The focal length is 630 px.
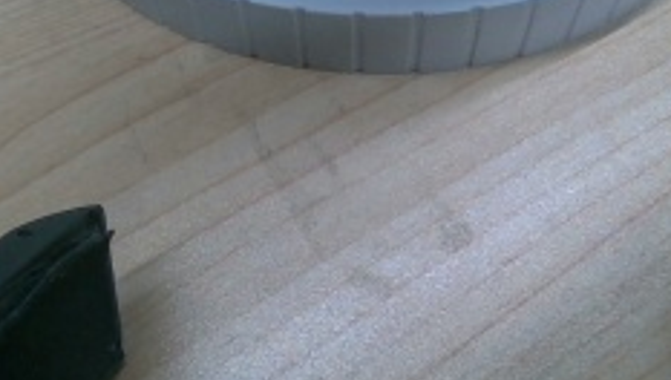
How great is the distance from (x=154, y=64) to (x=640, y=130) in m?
0.100

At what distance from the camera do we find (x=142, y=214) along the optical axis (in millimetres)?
117

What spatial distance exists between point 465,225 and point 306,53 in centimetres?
4.6

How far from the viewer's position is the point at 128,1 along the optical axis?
0.442 ft

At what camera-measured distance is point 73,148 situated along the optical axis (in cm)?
12.3

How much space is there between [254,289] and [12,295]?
47mm

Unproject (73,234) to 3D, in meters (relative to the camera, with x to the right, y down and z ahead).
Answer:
(-0.033, 0.006, 0.079)

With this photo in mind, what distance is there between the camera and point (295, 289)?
0.359 feet

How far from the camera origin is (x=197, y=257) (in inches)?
4.43

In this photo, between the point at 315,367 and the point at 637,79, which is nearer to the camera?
the point at 315,367

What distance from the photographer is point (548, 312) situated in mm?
106

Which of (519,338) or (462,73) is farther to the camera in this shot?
(462,73)

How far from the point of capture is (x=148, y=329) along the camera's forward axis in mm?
107

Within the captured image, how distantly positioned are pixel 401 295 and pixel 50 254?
57 millimetres

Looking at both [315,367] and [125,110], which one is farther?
[125,110]

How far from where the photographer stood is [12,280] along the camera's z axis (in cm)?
6.8

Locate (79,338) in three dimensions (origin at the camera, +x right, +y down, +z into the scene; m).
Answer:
(-0.032, 0.019, 0.079)

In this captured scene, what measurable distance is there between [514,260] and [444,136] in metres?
0.028

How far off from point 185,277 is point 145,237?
1.1cm

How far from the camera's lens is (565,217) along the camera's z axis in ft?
0.373

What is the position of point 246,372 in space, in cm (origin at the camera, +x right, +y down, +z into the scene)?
(-1.5, 3.0, 10.3)
